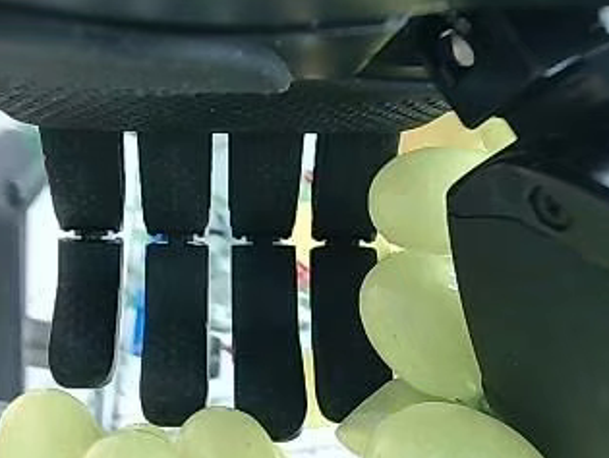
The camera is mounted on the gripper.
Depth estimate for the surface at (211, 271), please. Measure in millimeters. The surface at (211, 271) sits about 144 mm away.
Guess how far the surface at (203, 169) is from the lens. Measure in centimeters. It's roughly 12.5 cm from the lens.
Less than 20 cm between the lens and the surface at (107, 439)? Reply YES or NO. YES
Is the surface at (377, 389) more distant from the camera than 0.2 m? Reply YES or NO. NO
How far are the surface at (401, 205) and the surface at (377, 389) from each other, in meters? It comes to 0.037 m.
